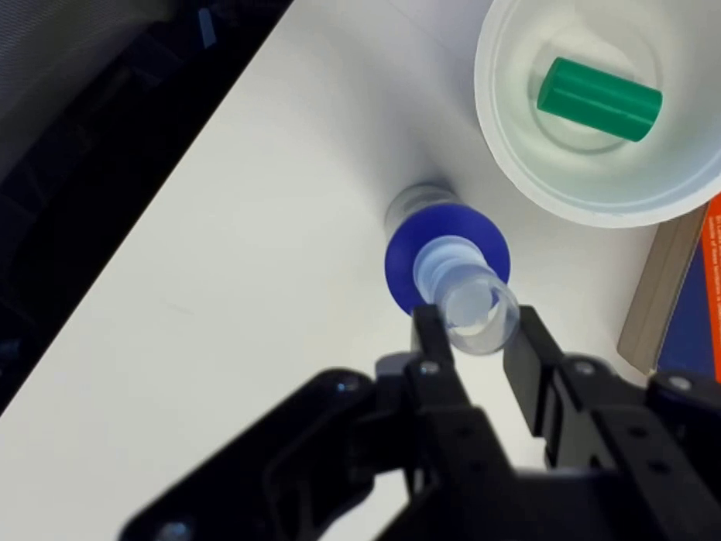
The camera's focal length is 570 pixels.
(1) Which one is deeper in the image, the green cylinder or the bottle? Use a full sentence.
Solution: For the bottle versus the green cylinder, the deeper object is the green cylinder.
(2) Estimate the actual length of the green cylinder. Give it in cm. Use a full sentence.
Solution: From one end to the other, the green cylinder is roughly 6.6 centimeters.
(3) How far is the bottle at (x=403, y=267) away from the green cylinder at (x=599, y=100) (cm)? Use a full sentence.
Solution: distance from the bottle to the green cylinder is roughly 16.9 centimeters
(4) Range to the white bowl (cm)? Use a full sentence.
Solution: Looking through the camera, the white bowl is about 30.2 centimeters away.
